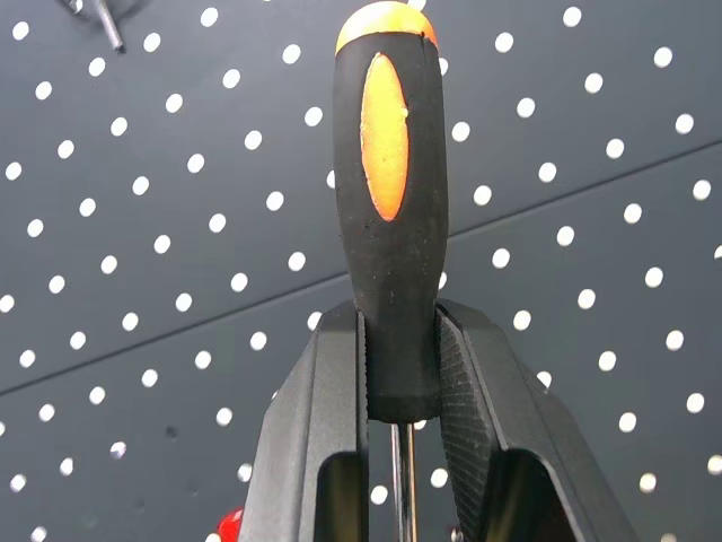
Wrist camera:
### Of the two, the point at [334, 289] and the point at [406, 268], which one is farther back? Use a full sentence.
Measured from the camera, the farther of the point at [334, 289] and the point at [406, 268] is the point at [334, 289].

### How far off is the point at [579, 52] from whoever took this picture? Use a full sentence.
The z-distance from the camera to the point at [579, 52] is 157 mm.

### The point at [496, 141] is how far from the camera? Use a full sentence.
The estimated depth of the point at [496, 141] from the camera is 159 mm.

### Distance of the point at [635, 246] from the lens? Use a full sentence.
The distance from the camera to the point at [635, 246] is 154 mm.

